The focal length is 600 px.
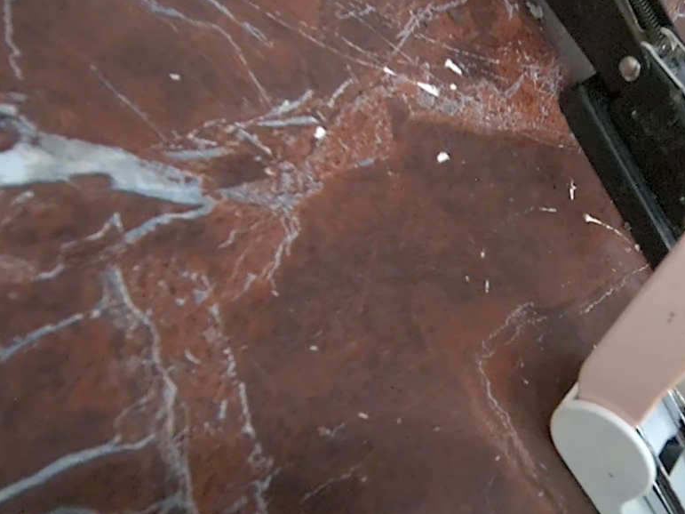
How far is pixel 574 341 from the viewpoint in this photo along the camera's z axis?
147 millimetres

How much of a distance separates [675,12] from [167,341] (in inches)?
8.22

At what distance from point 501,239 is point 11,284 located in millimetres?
98

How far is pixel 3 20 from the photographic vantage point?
122 millimetres

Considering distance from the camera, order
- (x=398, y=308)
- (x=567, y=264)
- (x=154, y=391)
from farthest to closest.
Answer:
(x=567, y=264)
(x=398, y=308)
(x=154, y=391)

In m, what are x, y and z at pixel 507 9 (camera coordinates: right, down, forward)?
(0.049, -0.068, 0.172)

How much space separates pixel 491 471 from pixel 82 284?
0.086m

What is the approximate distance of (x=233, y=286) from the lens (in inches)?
4.77

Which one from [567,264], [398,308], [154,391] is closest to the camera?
[154,391]

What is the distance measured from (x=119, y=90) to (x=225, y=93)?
0.018 meters

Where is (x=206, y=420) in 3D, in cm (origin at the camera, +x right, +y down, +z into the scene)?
(-2.2, 2.7, 11.3)

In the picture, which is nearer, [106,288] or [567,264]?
[106,288]

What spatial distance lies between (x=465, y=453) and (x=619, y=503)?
0.039 m

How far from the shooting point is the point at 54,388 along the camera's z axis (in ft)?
0.352

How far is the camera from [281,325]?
122 millimetres

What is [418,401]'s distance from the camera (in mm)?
127

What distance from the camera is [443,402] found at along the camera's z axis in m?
0.129

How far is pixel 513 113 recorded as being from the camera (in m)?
0.161

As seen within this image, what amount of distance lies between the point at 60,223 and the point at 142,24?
0.041 metres

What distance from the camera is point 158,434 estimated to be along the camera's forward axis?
110mm

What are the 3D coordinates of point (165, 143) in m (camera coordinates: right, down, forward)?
(-0.031, -0.019, 0.125)

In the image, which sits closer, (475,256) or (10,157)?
(10,157)
